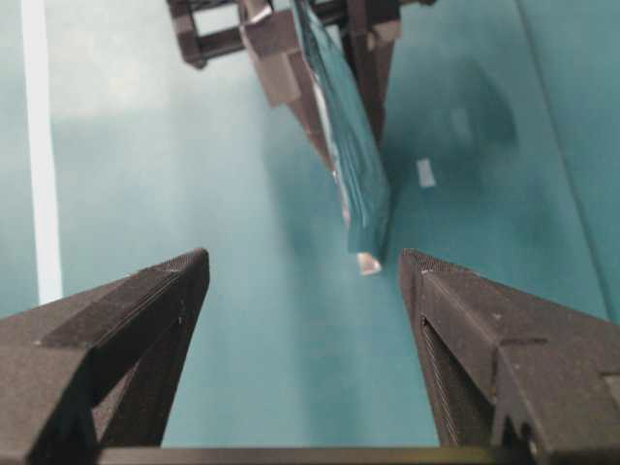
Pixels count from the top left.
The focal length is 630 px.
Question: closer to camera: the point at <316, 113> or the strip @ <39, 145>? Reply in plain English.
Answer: Of the two, the point at <316, 113> and the strip @ <39, 145>, the one nearest the camera is the point at <316, 113>.

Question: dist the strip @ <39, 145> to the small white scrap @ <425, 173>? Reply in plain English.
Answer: From the strip @ <39, 145> to the small white scrap @ <425, 173> it is 10.4 inches.

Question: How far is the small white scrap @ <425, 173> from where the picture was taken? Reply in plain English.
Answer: The camera sees the small white scrap @ <425, 173> at a depth of 15.8 inches.

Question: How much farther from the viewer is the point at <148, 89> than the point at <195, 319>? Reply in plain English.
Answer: The depth of the point at <148, 89> minus the depth of the point at <195, 319> comes out to 11.5 inches.

